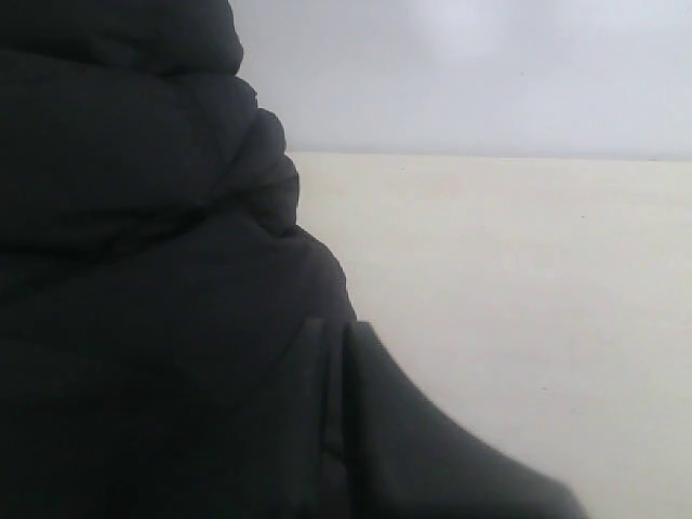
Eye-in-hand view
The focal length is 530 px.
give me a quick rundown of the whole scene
A big black, puffy, fabric-like mass fills the left side of the view, with blurry dark gripper fingers at the bottom. The right side is a mostly bare cream-colored surface with a pale, whitish area above it. No other distinct objects are visible.
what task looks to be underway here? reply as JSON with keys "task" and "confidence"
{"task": "unclear, possibly handling a dark padded fabric item", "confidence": "low"}
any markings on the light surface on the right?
a few tiny dark specks
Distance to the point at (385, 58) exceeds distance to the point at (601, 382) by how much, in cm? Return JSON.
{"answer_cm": 23.8}
